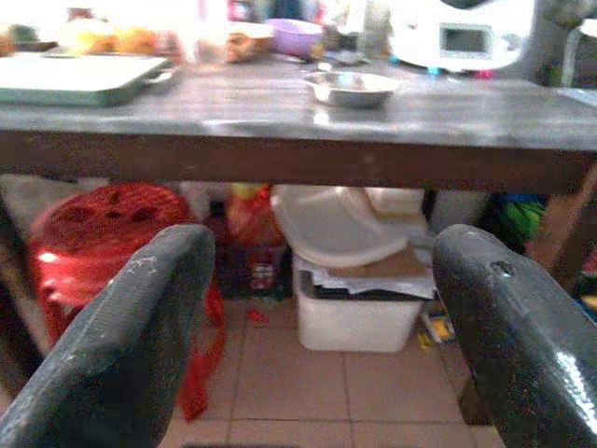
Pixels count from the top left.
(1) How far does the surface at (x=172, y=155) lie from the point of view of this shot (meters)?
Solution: 0.487 m.
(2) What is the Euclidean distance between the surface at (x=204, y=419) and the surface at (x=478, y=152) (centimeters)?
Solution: 81.6 cm.
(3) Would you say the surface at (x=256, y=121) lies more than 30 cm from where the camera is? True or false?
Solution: True.
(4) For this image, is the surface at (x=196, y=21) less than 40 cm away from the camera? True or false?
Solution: False.
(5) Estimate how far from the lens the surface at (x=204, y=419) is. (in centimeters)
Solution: 88.4 cm.
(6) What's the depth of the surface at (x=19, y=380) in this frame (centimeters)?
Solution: 82.4 cm.
